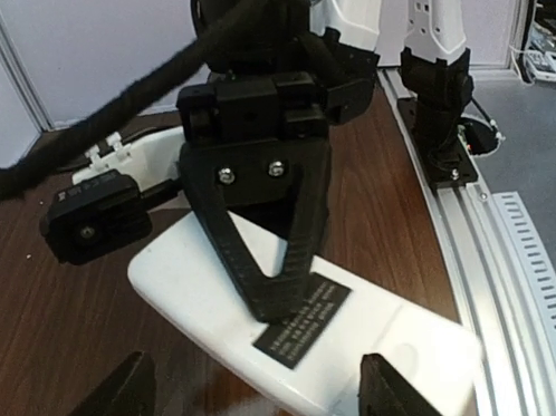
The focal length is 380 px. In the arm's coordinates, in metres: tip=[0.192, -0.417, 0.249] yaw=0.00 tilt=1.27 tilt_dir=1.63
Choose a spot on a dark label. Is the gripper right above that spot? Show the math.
Dark label: pixel (286, 340)
Where the gripper would land: (265, 387)
Offset right in the picture ~ 0.007 m
Offset up in the picture ~ 0.015 m
Picture right, in the arm's axes = (cos(yaw), sin(yaw)) = (cos(0.00), sin(0.00)) = (1.000, 0.000)
Picture up, in the arm's axes = (-sin(yaw), cos(yaw)) = (0.000, 1.000)
Move = offset right * picture right + offset up * picture up = 0.007 * (1.000, 0.000) + 0.015 * (0.000, 1.000) = (0.007, 0.015) m
Goal = tip + move = (0.192, -0.417) + (0.007, 0.015) = (0.199, -0.402) m
Distance to move = sqrt(0.007**2 + 0.015**2) = 0.017 m
Lined up (within 0.02 m)? 0.017 < 0.02, so yes
